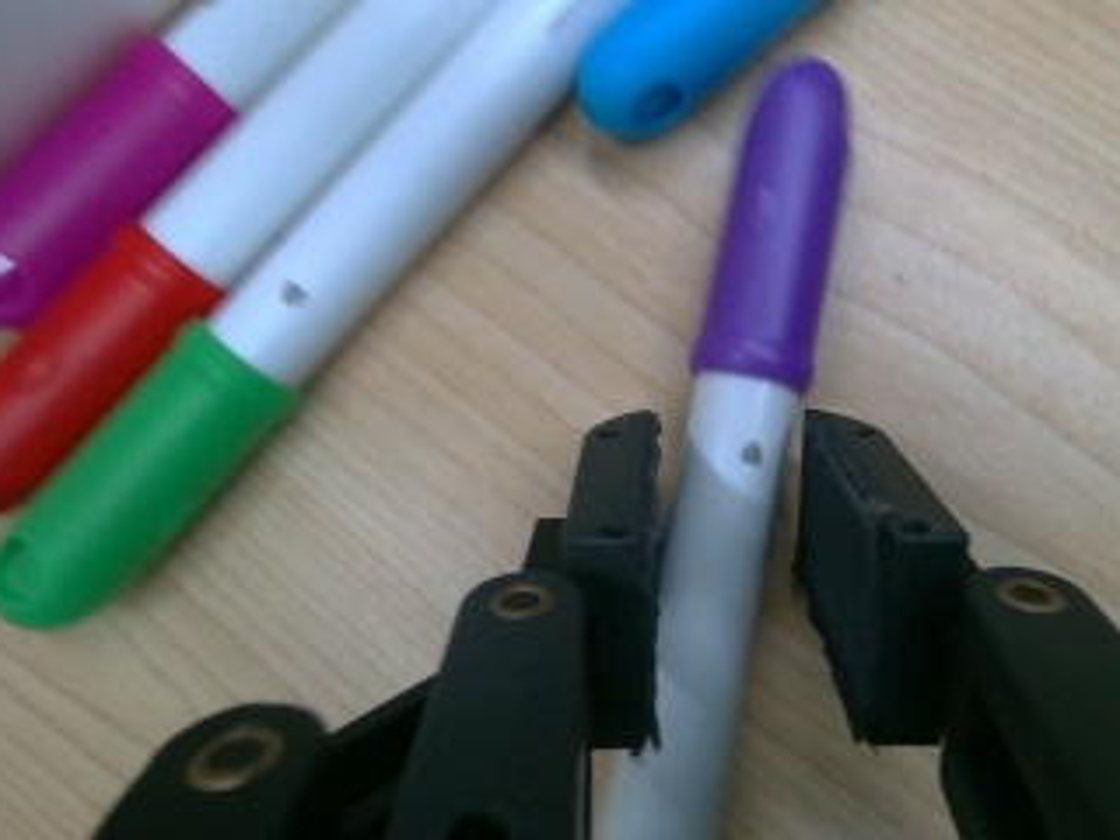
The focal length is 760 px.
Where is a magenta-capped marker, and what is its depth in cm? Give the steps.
Pixel: (71, 194)
Edges: (84, 93), (169, 181)
Apparent size = √((169 − 84)² + (181 − 93)²) = 122 px
Physical size ≈ 1.6 cm
Distance from the camera = focal length × physical size / apparent size = 760 × 1.6 / 122 = 10.0 cm
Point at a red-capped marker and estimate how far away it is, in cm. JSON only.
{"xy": [54, 376], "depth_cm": 10.0}
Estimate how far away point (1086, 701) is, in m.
0.05
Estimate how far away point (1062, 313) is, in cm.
11.7
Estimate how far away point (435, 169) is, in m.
0.10
